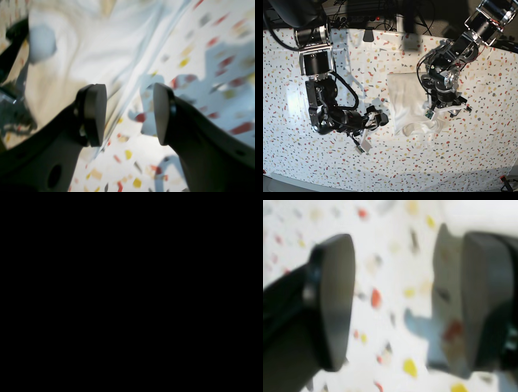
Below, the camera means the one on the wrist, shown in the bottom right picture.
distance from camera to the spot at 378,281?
215 mm
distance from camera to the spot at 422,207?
184 mm
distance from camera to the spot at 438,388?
180 mm
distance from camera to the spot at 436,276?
179 mm
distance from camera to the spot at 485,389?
156 mm
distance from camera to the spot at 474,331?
95 mm
